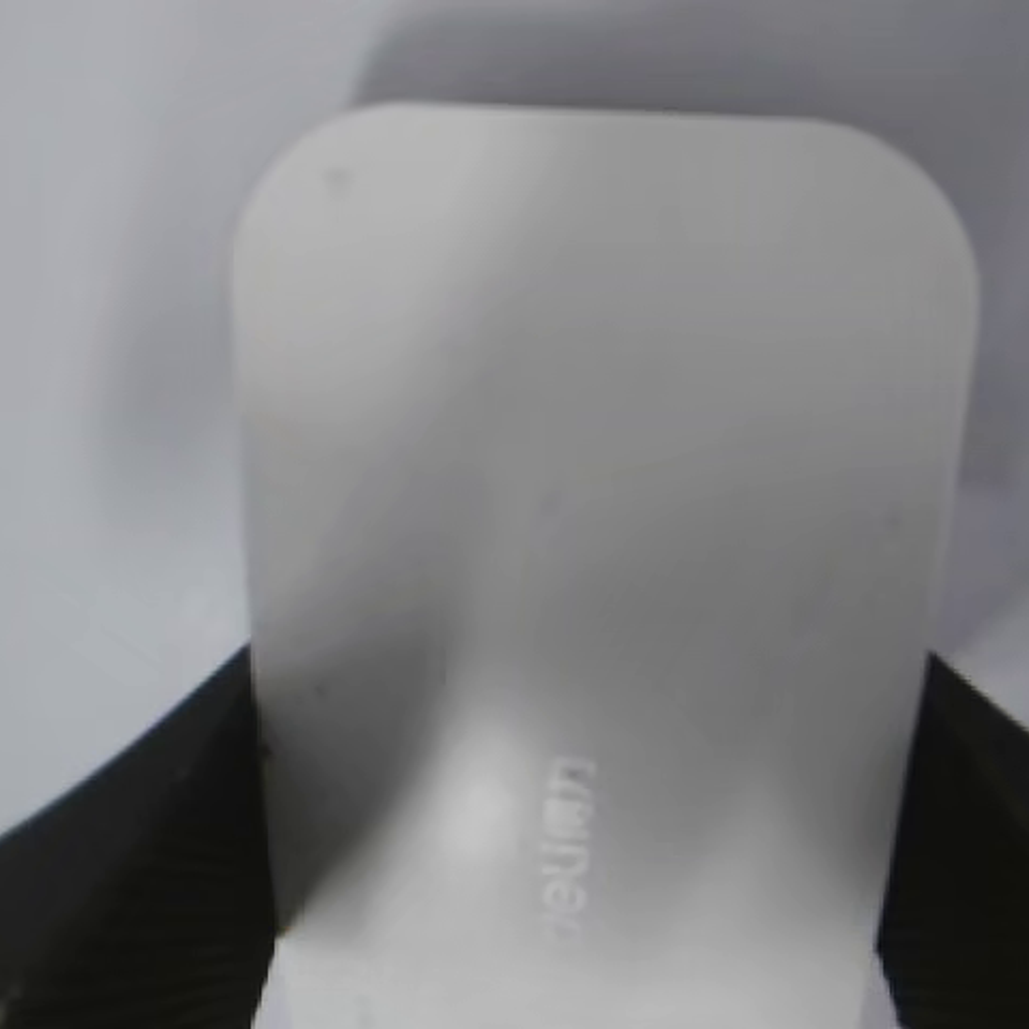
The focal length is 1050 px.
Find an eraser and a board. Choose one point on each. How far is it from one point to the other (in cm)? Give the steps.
Eraser: at (599, 537), depth ≈ 9.8 cm
Board: at (63, 429), depth ≈ 13.9 cm
Offset across the image ≈ 7.0 cm
Depth offset = 13.9 - 9.8 = 4.1 cm
Total distance = √(offset across the image² + depth offset²) = √(7.0² + 4.1²) = 8.1 cm
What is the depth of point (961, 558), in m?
0.135
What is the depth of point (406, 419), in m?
0.096
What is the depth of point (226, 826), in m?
0.091
